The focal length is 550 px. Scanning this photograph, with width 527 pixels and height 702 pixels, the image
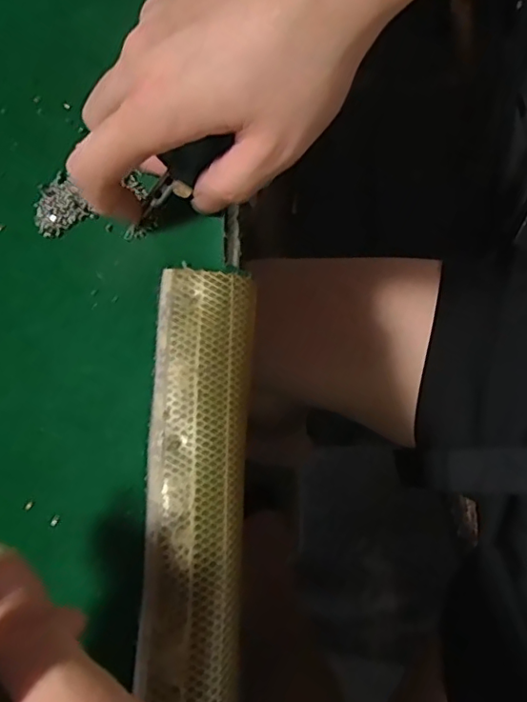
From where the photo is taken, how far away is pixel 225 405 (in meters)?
0.24

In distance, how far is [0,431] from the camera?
0.840 ft

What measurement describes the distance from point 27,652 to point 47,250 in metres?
0.17

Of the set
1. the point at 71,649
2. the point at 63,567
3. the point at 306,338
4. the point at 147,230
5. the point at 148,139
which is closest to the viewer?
the point at 71,649

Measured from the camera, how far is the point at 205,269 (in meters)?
0.26

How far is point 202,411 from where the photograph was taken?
24.0 cm

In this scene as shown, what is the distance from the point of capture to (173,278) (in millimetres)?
255

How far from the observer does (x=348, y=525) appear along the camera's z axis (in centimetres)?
100.9

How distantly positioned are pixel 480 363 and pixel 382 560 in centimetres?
70.3

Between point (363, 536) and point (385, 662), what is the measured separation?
19.5 cm

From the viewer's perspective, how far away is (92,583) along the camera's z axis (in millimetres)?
232

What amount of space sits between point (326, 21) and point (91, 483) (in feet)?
0.66

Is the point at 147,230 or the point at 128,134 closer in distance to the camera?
the point at 128,134

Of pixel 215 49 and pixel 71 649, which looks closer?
pixel 71 649

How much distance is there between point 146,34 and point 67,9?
5.52 inches

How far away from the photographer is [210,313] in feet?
0.82

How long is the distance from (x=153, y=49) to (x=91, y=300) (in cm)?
11.1

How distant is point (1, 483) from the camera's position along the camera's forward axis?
0.25 metres

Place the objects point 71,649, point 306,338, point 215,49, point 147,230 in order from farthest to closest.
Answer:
1. point 306,338
2. point 147,230
3. point 215,49
4. point 71,649

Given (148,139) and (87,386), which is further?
(87,386)

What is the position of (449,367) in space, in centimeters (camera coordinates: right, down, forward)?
(14.0, 1.1, 39.9)

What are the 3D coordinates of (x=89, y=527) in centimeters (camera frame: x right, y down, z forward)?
(-6.9, 7.1, 24.1)

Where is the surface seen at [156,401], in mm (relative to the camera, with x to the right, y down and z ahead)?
(-43, 21, 245)
